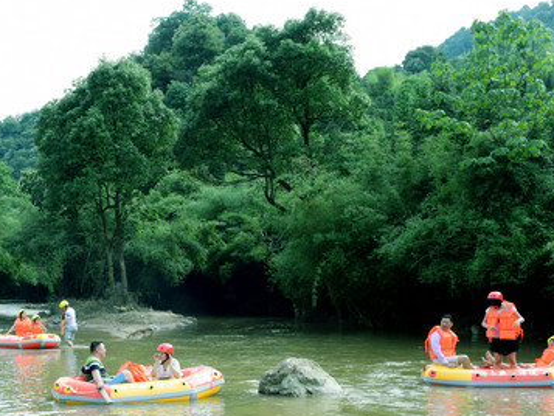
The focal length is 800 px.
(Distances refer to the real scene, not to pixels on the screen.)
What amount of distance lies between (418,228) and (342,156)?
8819 millimetres

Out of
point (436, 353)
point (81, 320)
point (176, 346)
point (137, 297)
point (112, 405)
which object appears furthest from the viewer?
point (137, 297)

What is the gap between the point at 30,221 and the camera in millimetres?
47184

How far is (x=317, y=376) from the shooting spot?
14.7m

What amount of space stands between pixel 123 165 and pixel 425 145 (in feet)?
52.5

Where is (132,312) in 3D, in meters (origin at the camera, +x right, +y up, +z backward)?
(-6.96, -5.05, -38.04)

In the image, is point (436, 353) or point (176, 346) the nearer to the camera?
point (436, 353)

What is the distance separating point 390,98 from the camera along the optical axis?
54.1 meters

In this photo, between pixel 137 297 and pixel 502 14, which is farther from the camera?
pixel 137 297

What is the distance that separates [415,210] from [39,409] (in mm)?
18505

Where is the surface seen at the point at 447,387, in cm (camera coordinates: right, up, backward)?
(334, -353, -1588)

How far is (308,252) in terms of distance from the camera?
101 feet

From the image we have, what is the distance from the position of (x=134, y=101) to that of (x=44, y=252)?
12.3 meters

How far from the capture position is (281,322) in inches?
1540

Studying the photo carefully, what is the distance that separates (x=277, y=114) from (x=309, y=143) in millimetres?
2359

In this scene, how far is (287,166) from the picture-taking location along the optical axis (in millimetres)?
36456

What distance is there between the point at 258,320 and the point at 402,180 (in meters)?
14.0

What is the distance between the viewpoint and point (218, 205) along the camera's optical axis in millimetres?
45166

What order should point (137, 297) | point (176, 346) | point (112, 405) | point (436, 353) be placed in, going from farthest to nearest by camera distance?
1. point (137, 297)
2. point (176, 346)
3. point (436, 353)
4. point (112, 405)

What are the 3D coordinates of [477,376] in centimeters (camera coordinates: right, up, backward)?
(389, -329, -1581)

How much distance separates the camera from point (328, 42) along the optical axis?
114 feet

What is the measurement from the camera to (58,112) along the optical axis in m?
39.7

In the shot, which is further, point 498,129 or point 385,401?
point 498,129
